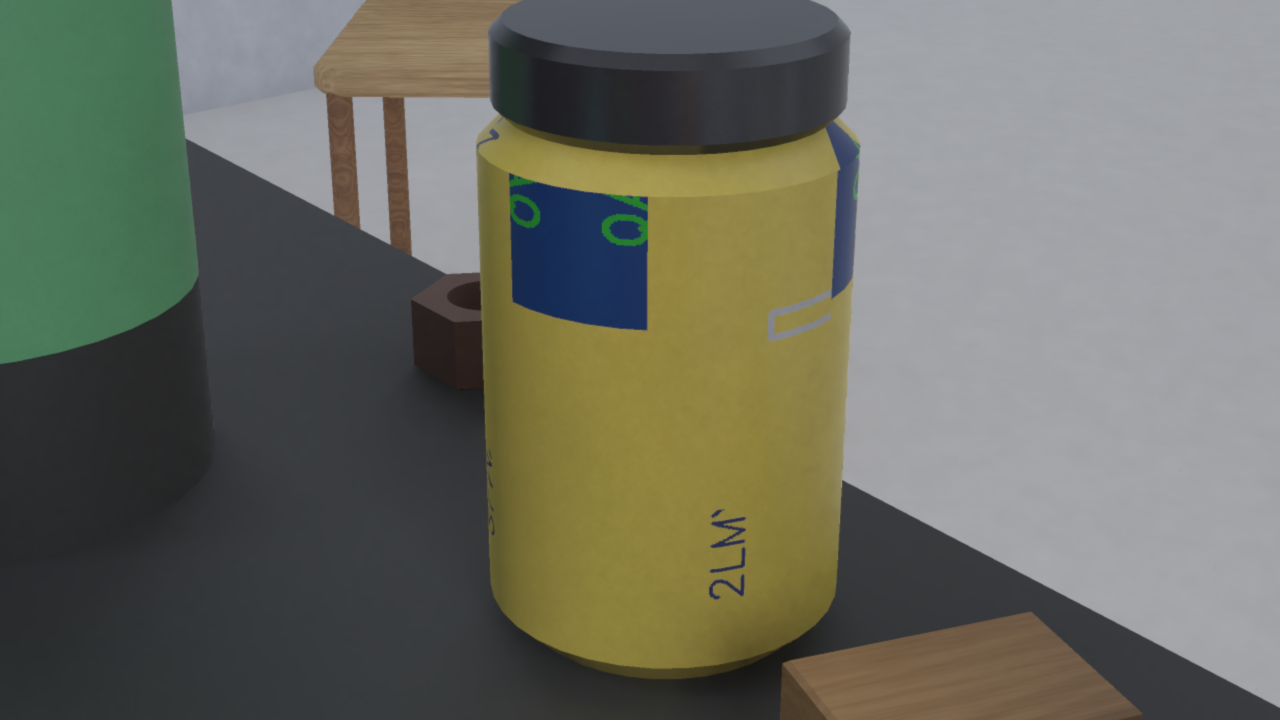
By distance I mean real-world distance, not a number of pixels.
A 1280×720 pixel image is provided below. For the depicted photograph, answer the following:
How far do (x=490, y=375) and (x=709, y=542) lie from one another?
0.04 metres

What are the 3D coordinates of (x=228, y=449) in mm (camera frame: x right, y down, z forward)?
(-88, 19, 373)

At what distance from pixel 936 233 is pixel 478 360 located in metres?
2.46

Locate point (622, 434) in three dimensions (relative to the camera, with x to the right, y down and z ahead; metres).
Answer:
(-0.003, 0.011, 0.269)

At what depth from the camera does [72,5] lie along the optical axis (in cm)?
30.2

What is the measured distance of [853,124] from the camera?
3403mm

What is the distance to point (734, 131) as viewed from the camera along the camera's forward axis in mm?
254

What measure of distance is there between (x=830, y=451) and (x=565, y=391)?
47 millimetres

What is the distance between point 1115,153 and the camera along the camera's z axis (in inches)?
126.94

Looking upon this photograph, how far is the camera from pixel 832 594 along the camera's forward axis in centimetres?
30.4

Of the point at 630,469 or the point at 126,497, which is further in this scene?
the point at 126,497

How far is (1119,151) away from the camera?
3237 mm

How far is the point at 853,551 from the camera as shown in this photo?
0.33 m

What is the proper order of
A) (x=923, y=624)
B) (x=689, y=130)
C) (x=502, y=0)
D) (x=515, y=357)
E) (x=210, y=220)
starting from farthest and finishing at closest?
(x=502, y=0), (x=210, y=220), (x=923, y=624), (x=515, y=357), (x=689, y=130)

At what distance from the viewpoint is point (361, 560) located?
329 millimetres

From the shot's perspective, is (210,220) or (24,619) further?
(210,220)

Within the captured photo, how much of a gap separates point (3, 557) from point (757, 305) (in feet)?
0.52
